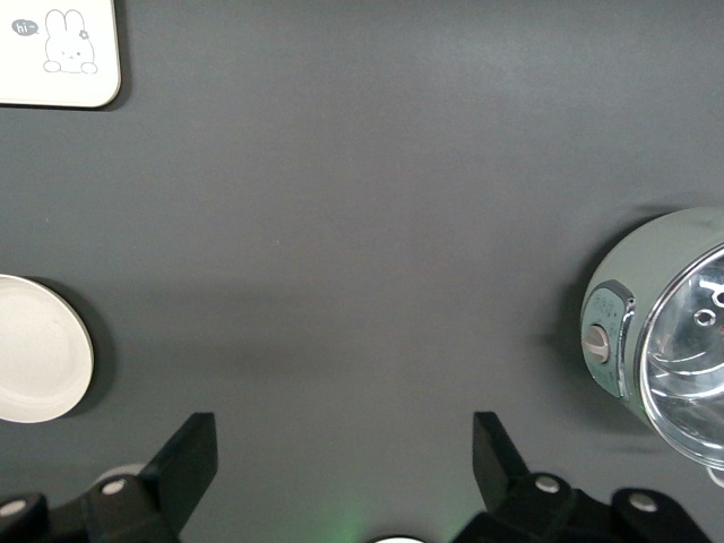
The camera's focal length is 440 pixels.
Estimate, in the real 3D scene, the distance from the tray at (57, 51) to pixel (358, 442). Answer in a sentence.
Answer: Going straight from the tray at (57, 51) to pixel (358, 442) covers 58.2 centimetres.
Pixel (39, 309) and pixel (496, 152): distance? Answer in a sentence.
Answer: The distance of pixel (39, 309) from pixel (496, 152) is about 58.7 centimetres.
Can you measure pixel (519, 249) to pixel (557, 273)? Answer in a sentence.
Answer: Pixel (519, 249) and pixel (557, 273) sit about 5.4 centimetres from each other.
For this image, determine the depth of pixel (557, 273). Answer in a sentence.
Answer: As far as I can tell, pixel (557, 273) is 51.7 centimetres from the camera.
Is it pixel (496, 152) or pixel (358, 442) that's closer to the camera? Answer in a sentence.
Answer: When pixel (496, 152) and pixel (358, 442) are compared by distance to the camera, the closer is pixel (496, 152).
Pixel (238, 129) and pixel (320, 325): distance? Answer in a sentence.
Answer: From pixel (238, 129) to pixel (320, 325) it is 24.8 centimetres.
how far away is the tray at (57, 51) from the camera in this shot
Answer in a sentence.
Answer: In camera coordinates, the tray at (57, 51) has a depth of 47.4 centimetres.
